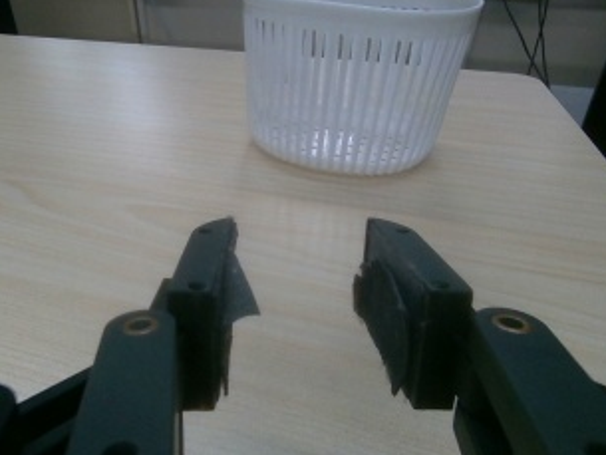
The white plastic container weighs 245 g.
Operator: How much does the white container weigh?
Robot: The white container weighs 245 g.
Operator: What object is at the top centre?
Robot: a white plastic basket
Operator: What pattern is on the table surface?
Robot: light wood grain
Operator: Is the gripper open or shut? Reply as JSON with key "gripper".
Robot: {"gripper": "open"}
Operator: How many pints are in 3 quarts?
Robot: There are 6 pints in 3 quarts.
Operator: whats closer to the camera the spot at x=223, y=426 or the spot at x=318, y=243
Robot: The spot at x=223, y=426
